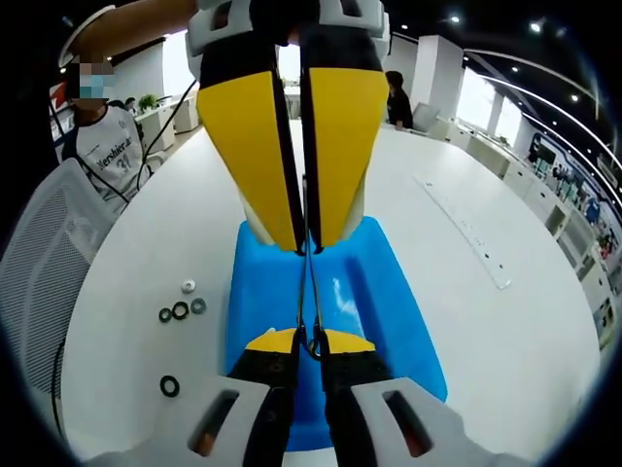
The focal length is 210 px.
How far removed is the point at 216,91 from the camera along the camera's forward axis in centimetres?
3.8

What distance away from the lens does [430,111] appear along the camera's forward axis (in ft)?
5.739

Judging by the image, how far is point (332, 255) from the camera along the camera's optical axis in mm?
205

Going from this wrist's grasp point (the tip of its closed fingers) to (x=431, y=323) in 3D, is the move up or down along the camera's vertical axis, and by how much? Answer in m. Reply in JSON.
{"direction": "down", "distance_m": 0.021}

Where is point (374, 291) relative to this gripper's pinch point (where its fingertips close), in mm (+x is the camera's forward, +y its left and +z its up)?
(44, -49, 15)

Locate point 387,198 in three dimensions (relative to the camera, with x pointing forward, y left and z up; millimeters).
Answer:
(310, -118, 62)

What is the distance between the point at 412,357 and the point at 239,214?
0.243 m

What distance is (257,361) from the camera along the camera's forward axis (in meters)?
0.070

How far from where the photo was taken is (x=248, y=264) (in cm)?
16.9

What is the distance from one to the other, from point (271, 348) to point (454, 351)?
0.563ft

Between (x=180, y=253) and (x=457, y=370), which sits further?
(x=180, y=253)

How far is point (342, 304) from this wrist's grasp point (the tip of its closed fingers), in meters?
0.052

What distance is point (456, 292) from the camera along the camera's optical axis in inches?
7.38

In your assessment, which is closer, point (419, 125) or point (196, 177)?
point (196, 177)

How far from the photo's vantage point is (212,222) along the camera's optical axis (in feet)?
0.787

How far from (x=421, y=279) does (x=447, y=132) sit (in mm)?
3513

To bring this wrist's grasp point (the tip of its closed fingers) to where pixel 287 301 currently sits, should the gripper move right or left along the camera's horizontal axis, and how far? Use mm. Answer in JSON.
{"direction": "left", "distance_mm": 27}

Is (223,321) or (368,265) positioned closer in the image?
(223,321)

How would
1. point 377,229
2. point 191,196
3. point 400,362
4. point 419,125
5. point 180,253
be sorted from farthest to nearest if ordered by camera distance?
point 419,125, point 191,196, point 180,253, point 377,229, point 400,362

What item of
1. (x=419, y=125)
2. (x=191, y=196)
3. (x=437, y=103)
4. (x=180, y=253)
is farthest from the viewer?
(x=437, y=103)

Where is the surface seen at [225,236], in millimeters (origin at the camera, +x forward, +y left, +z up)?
(223, 101, 1)

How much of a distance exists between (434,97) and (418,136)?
340.4cm

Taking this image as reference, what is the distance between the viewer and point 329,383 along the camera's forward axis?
0.061 meters

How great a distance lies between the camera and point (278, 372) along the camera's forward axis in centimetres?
6.5

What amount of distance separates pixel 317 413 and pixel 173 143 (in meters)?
3.834

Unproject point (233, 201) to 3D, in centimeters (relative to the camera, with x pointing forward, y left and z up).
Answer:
(27.3, 11.3, 5.1)

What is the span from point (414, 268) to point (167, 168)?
1.641 feet
